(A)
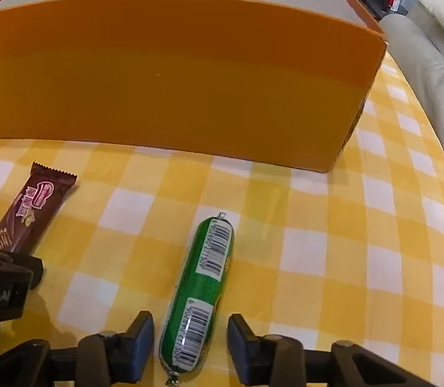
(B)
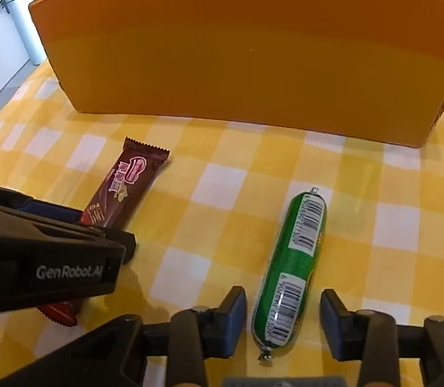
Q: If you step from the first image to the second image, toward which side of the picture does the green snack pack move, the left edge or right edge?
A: right edge
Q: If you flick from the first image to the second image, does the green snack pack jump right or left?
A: right
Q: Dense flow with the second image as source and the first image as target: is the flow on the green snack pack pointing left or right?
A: left
